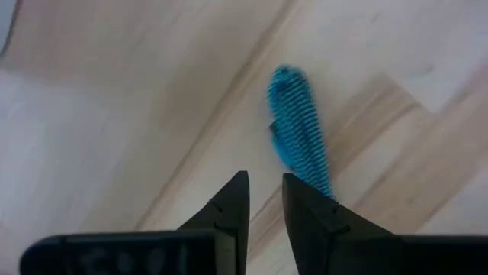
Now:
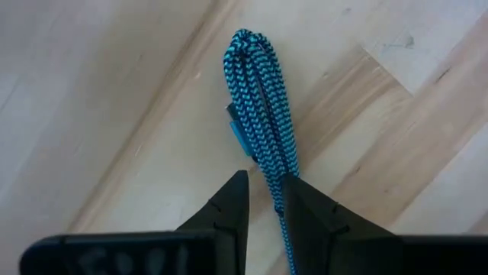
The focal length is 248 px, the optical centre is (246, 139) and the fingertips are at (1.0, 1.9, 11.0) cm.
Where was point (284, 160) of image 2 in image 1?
[316, 169]
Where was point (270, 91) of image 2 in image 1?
[305, 113]
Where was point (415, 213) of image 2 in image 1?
[440, 223]
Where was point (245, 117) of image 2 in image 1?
[285, 134]
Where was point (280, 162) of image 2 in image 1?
[313, 171]
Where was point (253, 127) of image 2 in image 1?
[291, 143]
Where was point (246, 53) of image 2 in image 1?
[286, 84]
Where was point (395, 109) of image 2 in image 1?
[417, 127]
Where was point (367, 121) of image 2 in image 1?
[391, 137]
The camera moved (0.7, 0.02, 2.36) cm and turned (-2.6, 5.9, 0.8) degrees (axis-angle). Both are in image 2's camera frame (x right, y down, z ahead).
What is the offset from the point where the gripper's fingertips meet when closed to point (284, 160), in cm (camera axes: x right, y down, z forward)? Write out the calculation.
In image 1: (316, 169)
Lens distortion: small
With the camera's turn undone = (316, 169) rotated by (2.6, -5.9, -0.8) degrees = (289, 156)
Shift in x = 289 - 284 = 5 px, too small to triangulate
Depth by eye ≈ 10.9 cm
Right of the camera = (x - centre x) × depth / focal length = (284 - 246) × 10.9 / 248 = 1.7 cm
Down from the camera = (y - centre y) × depth / focal length = (160 - 139) × 10.9 / 248 = 0.9 cm
From the fingertips = (right, down, depth) - fingertips = (1.7, 0.9, 10.9) - (1.0, 1.9, 11.0) = (0.7, -1.0, -0.1) cm
Between the fingers? yes
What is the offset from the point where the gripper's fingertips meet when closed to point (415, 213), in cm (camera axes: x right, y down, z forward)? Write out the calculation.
In image 1: (440, 223)
Lens distortion: small
With the camera's turn undone = (440, 223) rotated by (2.6, -5.9, -0.8) degrees = (401, 203)
Shift in x = 401 - 415 = -14 px
Pixels from centre = 401 - 246 = 155 px
Depth = (focal length × move right - pixels from centre × move ahead) / shift = (248 × 0.7 - 155 × 2.36) / (-14) = (173.6 - 365.8) / (-14) = -192.2 / (-14) = 13.7 cm
Right of the camera ≈ 9.5 cm
Down from the camera ≈ 4.1 cm
From the fingertips = (right, down, depth) - fingertips = (9.5, 4.1, 13.7) - (1.0, 1.9, 11.0) = (8.5, 2.2, 2.7) cm
Between the fingers? no
